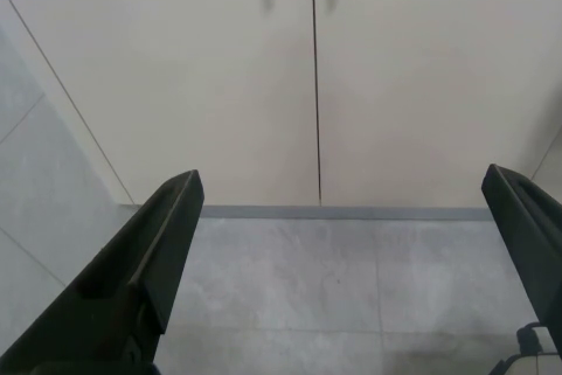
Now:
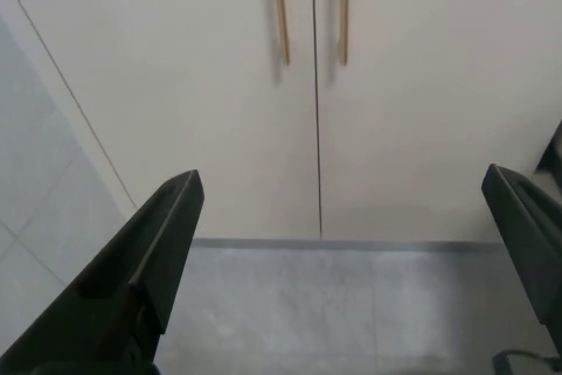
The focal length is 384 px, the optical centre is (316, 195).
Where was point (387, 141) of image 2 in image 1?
[394, 84]
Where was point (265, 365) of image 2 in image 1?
[258, 342]
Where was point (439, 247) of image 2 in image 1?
[450, 215]
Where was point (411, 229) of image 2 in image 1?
[420, 193]
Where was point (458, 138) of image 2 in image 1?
[477, 79]
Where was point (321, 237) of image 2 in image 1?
[322, 203]
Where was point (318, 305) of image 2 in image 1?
[317, 278]
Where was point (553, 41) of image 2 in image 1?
out of view
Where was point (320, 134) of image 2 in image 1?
[317, 76]
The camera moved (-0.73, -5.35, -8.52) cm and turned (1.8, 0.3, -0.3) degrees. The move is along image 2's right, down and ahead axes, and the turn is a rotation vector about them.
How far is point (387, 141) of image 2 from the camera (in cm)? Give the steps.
In image 1: (394, 84)
Lens distortion: small
Without the rotation = (394, 84) rotated by (-1.8, -0.3, 0.3) degrees = (392, 97)
Parallax in y = 97 - 141 = -44 px
Pixels from centre = 97 - 195 = -98 px
Depth = (focal length × move down - pixels from centre × move ahead) / parallax = (384 × (-5.35) - (-98) × (-8.52)) / (-44) = (-2054.4 - 834.96) / (-44) = -2889.36 / (-44) = 65.7 cm
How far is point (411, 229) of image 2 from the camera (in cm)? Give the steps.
In image 1: (420, 193)
Lens distortion: small
Without the rotation = (420, 193) rotated by (-1.8, -0.3, 0.3) degrees = (418, 206)
Parallax in y = 206 - 229 = -23 px
Pixels from centre = 206 - 195 = 11 px
Depth = (focal length × move down - pixels from centre × move ahead) / parallax = (384 × (-5.35) - 11 × (-8.52)) / (-23) = (-2054.4 - (-93.72)) / (-23) = -1960.68 / (-23) = 85.2 cm
